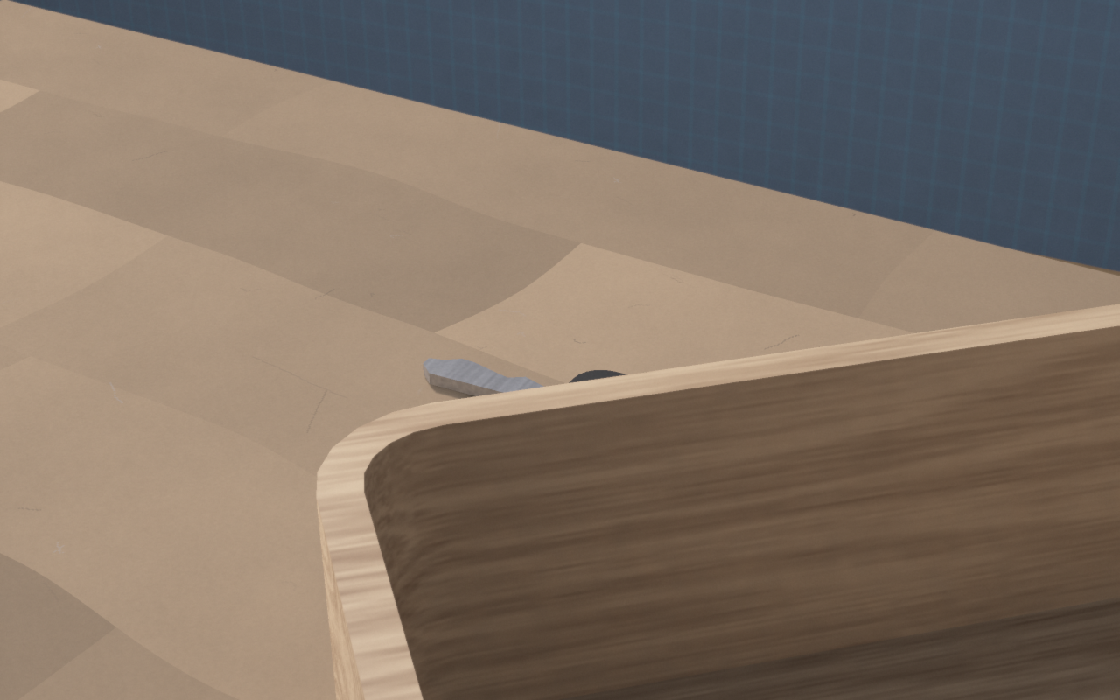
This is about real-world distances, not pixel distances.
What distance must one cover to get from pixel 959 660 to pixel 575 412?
74 millimetres

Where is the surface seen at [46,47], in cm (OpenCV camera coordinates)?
(-14.6, -8.6, 49.8)

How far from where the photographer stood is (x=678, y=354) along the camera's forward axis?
0.34m

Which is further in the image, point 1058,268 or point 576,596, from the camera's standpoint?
point 1058,268

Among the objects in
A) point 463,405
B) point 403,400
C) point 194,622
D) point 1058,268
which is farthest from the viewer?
point 1058,268

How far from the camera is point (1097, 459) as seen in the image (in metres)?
0.25

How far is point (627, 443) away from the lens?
232 millimetres

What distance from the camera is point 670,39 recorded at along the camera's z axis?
2.61 m

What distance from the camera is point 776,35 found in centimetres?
252.0

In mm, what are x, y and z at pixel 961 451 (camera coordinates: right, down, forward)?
(56, 14, 247)

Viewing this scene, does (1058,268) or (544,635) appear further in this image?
(1058,268)

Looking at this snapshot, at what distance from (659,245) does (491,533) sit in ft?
0.53

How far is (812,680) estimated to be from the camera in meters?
0.25

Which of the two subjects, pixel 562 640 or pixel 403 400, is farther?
pixel 403 400

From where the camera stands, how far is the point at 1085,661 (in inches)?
10.08

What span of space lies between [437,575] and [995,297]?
170 millimetres

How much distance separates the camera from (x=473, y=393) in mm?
328

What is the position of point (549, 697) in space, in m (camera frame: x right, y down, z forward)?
(-0.002, 0.050, 0.250)

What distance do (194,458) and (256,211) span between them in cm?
10.3

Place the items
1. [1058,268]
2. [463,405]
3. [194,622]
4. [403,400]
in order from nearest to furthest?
[463,405] → [194,622] → [403,400] → [1058,268]

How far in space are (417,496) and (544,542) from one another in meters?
0.02

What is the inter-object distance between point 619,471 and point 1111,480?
77 mm

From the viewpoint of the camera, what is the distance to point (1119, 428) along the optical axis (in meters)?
0.25
